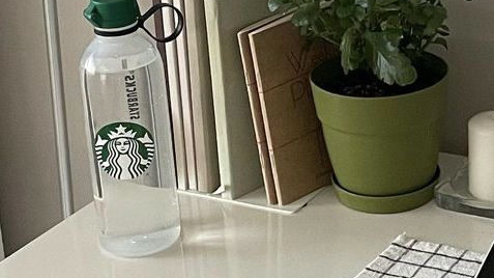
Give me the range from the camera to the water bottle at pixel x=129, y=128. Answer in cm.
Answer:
164.3 cm
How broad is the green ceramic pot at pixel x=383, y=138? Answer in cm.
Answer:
13.2 cm
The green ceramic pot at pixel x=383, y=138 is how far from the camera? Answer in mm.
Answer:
1678 mm
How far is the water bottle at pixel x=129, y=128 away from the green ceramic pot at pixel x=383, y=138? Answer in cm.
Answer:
21.1 cm
